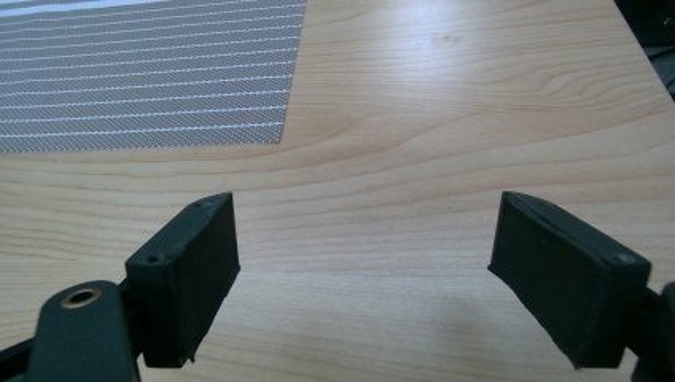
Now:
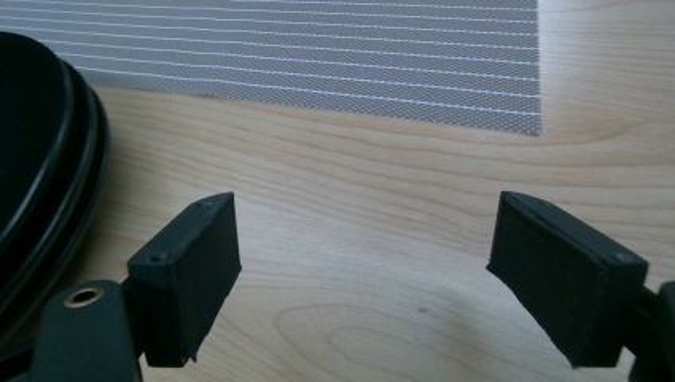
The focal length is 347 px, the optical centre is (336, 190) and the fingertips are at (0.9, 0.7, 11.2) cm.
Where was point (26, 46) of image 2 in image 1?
out of view
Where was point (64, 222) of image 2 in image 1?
out of view
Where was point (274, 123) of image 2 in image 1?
[47, 171]
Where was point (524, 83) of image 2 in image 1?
[276, 95]
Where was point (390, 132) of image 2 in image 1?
[153, 162]
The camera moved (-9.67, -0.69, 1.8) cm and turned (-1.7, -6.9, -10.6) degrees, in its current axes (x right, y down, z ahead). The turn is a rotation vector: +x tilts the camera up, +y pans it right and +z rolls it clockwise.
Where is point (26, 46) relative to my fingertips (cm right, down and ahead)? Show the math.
Same point in image 1: out of view, so can't triangulate
Estimated depth: about 16.9 cm
Right of the camera = (x - centre x) * depth / focal length = (26 - 336) * 16.9 / 347 = -15.1 cm
Down from the camera = (y - centre y) * depth / focal length = (46 - 190) * 16.9 / 347 = -7.0 cm
From the fingertips = (right, down, depth) - fingertips = (-15.1, -7.0, 16.9) - (0.9, 0.7, 11.2) = (-16.0, -7.7, 5.7) cm
Between the fingers? no
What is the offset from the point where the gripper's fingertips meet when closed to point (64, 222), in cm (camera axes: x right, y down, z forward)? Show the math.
Same point in image 1: out of view, so can't triangulate
Estimated depth: about 12.6 cm
Right of the camera = (x - centre x) * depth / focal length = (64 - 336) * 12.6 / 347 = -9.9 cm
Down from the camera = (y - centre y) * depth / focal length = (222 - 190) * 12.6 / 347 = 1.2 cm
From the fingertips = (right, down, depth) - fingertips = (-9.9, 1.2, 12.6) - (0.9, 0.7, 11.2) = (-10.8, 0.5, 1.4) cm
Between the fingers? no
